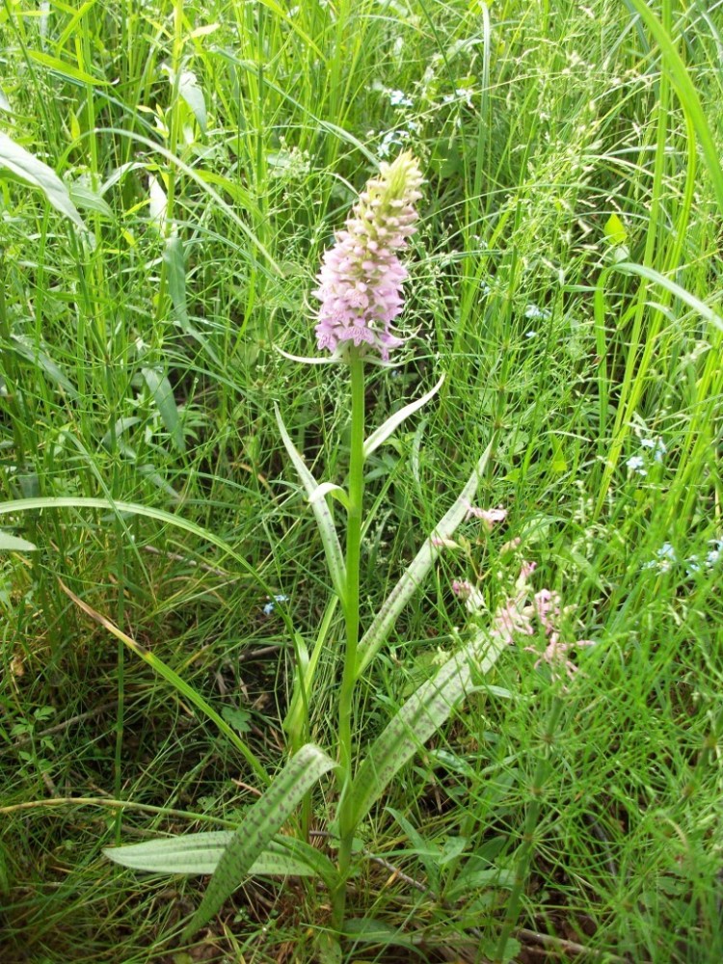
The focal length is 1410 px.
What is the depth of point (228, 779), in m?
0.857
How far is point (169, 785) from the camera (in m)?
0.857
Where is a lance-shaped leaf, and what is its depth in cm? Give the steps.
Location: (416, 571)
Edges: (357, 675), (492, 443)
Size in the image = √((492 - 357)² + (675 - 443)²) = 268 px
Real size ≈ 14.7 cm
Depth = focal length · real size / size in the image = 1410 · 14.7 / 268 = 77.3 cm
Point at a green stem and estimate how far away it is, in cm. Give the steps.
Location: (351, 629)
Edges: (336, 927), (356, 354)
Size in the image = √((356 - 336)² + (927 - 354)²) = 573 px
Real size ≈ 30.2 cm
Depth = focal length · real size / size in the image = 1410 · 30.2 / 573 = 74.3 cm
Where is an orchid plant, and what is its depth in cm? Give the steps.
Location: (423, 713)
Edges: (336, 933), (412, 158)
Size in the image = √((412 - 336)² + (933 - 158)²) = 779 px
Real size ≈ 40.1 cm
Depth = focal length · real size / size in the image = 1410 · 40.1 / 779 = 72.6 cm
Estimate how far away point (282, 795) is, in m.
0.694
